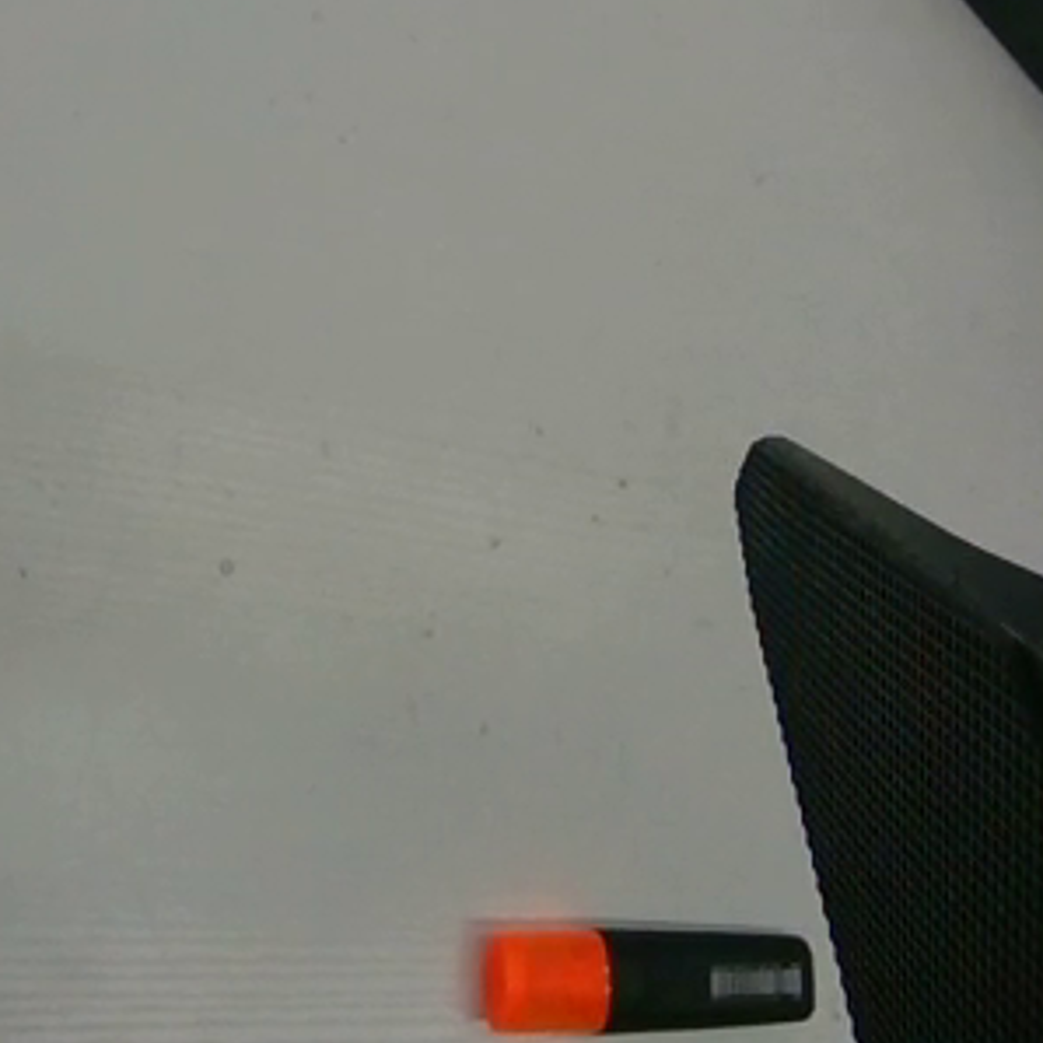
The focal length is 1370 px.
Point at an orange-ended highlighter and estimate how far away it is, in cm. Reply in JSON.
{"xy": [582, 981], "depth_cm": 37.5}
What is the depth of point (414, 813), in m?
0.390
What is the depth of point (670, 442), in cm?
45.4
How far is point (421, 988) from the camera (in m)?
0.376
